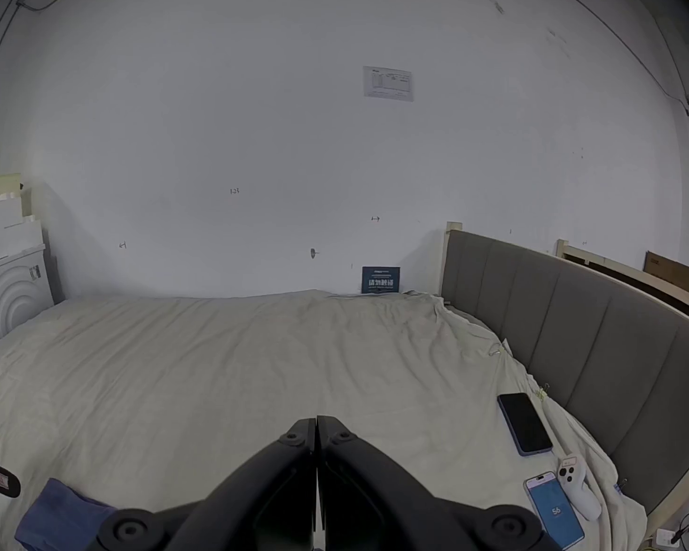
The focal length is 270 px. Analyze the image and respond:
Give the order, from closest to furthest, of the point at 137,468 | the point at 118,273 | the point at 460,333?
the point at 137,468, the point at 460,333, the point at 118,273

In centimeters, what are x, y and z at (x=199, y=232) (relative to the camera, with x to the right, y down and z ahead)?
(-65.5, -20.8, 109.3)

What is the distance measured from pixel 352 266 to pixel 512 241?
88.1cm

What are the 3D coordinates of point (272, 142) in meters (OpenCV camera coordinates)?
(-0.296, -0.580, 1.038)

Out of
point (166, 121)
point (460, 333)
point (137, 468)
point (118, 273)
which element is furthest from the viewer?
point (118, 273)

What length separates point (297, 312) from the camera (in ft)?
3.10

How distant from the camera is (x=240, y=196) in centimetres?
108.0

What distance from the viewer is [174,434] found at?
14.25 inches

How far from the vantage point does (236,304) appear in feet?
3.35

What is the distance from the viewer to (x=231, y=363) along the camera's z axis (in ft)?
1.97

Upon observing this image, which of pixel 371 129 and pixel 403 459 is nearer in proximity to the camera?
pixel 403 459

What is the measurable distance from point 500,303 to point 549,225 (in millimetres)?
992

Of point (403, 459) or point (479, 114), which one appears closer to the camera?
point (403, 459)

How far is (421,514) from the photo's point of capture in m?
0.04

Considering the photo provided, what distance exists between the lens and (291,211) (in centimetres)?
112.3

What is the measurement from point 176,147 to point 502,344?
1478mm

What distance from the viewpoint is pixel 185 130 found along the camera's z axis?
964mm

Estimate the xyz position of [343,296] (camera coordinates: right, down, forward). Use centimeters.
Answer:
(-0.5, 9.1, 114.3)

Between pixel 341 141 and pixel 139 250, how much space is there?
1094mm

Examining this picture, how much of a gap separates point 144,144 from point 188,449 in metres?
1.32

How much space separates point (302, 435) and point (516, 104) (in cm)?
170.4

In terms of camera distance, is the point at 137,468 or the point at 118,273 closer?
the point at 137,468

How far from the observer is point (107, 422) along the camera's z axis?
1.101 feet
